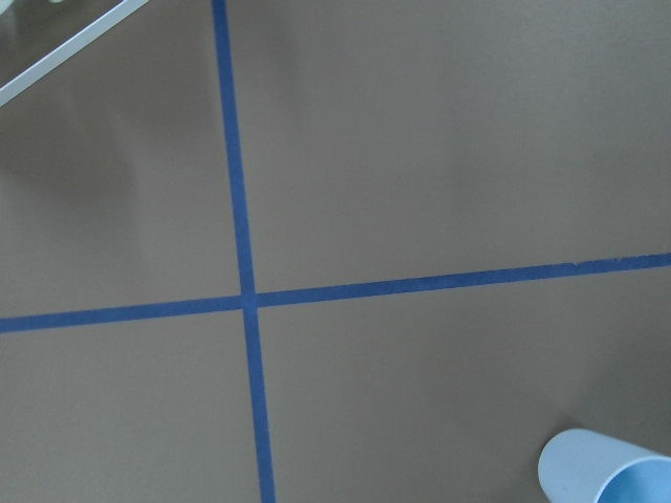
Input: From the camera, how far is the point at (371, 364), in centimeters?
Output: 34.3 cm.
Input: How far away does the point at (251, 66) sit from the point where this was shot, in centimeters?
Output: 34.2 cm.
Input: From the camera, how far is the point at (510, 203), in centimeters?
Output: 35.0 cm.
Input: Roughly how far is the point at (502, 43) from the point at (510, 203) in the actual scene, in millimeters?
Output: 117 mm.
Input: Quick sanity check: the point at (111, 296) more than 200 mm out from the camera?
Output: Yes.
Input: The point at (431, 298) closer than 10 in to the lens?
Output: No.
